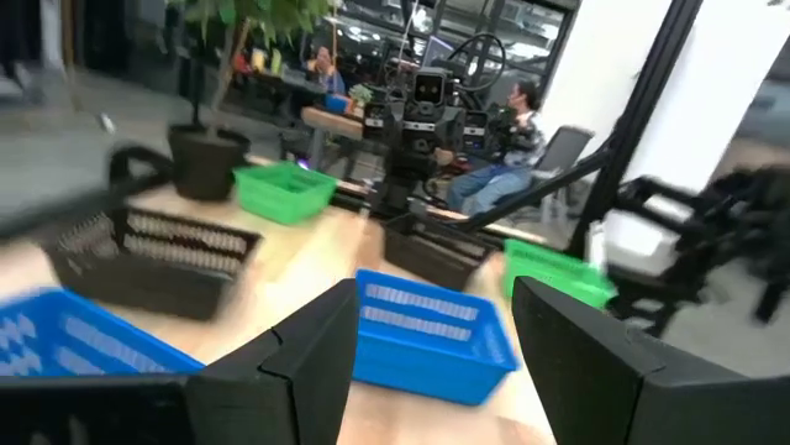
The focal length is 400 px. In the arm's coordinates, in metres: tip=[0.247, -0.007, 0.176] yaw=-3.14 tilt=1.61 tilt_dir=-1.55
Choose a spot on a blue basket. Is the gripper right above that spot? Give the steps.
Blue basket: pixel (435, 350)
Going straight down, the gripper lands: below the image
Offset right in the image ≈ 0.050 m
Offset up in the image ≈ 0.169 m
Image right, in the arm's axes = (cos(yaw), sin(yaw)) = (cos(-3.14), sin(-3.14)) = (-1.000, -0.002)
Image up, in the arm's axes = (-sin(yaw), cos(yaw)) = (0.002, -1.000)
Move = offset right × image right + offset up × image up = 0.050 × (-1.000, -0.002) + 0.169 × (0.002, -1.000) = (-0.050, -0.169) m
New position = tip + move = (0.247, -0.007) + (-0.050, -0.169) = (0.197, -0.176) m
Length of the move = √((-0.050)² + (-0.169)²) = 0.176 m
Lined up (within 0.02 m)? 0.176 ≥ 0.02, so no
